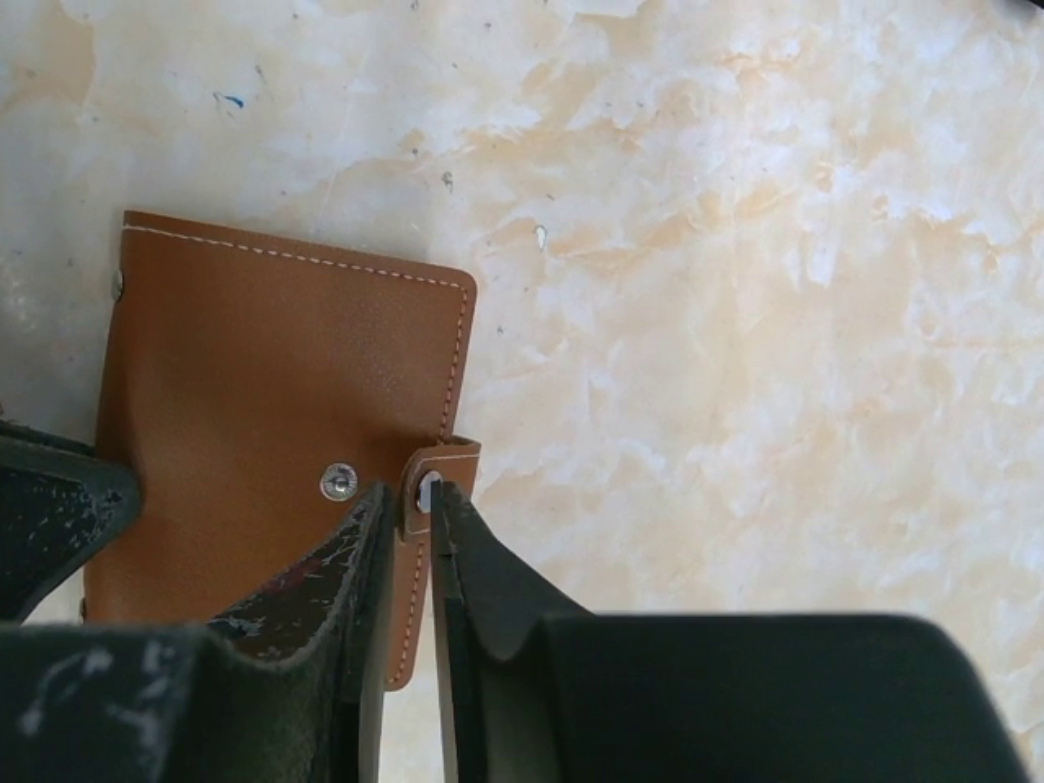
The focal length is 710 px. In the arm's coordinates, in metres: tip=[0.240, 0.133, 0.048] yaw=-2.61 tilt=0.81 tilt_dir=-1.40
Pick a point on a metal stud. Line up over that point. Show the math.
Metal stud: at (338, 477)
Where the gripper would land: (380, 468)
Offset right in the picture ≈ -0.010 m
Offset up in the picture ≈ -0.001 m
Picture right, in the arm's axes = (cos(yaw), sin(yaw)) = (cos(-2.61), sin(-2.61)) = (-0.862, -0.507)
Picture up, in the arm's axes = (-sin(yaw), cos(yaw)) = (0.507, -0.862)
Move = offset right × picture right + offset up × picture up = -0.010 × (-0.862, -0.507) + (-0.001) × (0.507, -0.862) = (0.008, 0.006) m
New position = tip + move = (0.240, 0.133) + (0.008, 0.006) = (0.248, 0.139) m
Distance to move = √(0.008² + 0.006²) = 0.010 m
Lined up before moving (within 0.02 m)? 0.010 < 0.02, so yes
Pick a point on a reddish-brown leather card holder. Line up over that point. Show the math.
Reddish-brown leather card holder: at (286, 349)
Where the gripper would land: (380, 468)
Offset right in the picture ≈ -0.022 m
Offset up in the picture ≈ 0.029 m
Picture right, in the arm's axes = (cos(yaw), sin(yaw)) = (cos(-2.61), sin(-2.61)) = (-0.862, -0.507)
Picture up, in the arm's axes = (-sin(yaw), cos(yaw)) = (0.507, -0.862)
Move = offset right × picture right + offset up × picture up = -0.022 × (-0.862, -0.507) + 0.029 × (0.507, -0.862) = (0.034, -0.014) m
New position = tip + move = (0.240, 0.133) + (0.034, -0.014) = (0.274, 0.119) m
Distance to move = √(0.034² + (-0.014)²) = 0.037 m
Lined up before moving (within 0.02 m)? 0.037 ≥ 0.02, so no
